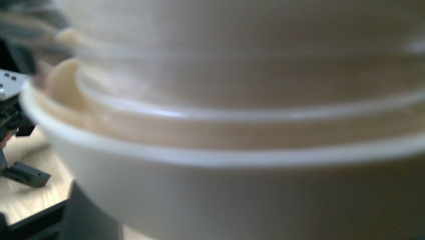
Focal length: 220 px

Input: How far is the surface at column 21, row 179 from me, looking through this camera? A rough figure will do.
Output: 25 cm
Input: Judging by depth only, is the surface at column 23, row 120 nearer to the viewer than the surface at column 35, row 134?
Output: yep
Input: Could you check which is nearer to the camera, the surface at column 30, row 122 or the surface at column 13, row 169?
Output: the surface at column 13, row 169
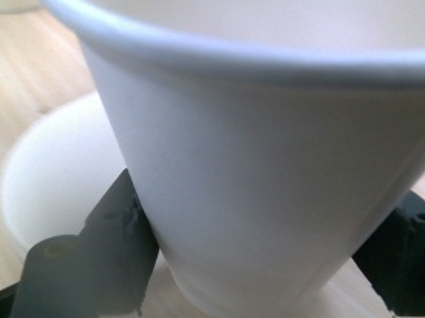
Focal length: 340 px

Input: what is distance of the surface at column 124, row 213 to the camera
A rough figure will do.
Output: 7 cm
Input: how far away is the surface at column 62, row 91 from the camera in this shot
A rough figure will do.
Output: 20 cm
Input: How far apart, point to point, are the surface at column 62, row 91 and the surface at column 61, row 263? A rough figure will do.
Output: 16 cm
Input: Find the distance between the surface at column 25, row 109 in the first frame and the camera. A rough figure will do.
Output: 29 cm
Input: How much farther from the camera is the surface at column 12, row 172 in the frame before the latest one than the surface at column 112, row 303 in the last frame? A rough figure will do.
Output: 17 cm
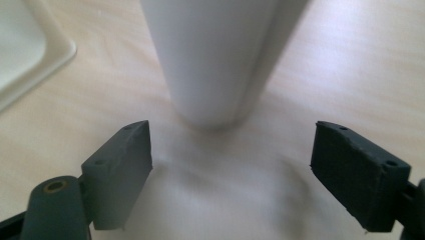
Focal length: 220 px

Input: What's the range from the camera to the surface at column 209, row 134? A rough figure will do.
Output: 15 cm
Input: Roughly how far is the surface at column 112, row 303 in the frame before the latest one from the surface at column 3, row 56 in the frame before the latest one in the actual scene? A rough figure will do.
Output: 22 cm
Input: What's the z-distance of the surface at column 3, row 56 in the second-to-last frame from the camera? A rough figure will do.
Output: 23 cm
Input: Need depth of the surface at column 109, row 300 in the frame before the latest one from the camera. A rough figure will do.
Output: 7 cm
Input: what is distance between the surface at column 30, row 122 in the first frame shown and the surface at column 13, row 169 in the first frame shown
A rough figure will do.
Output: 8 cm
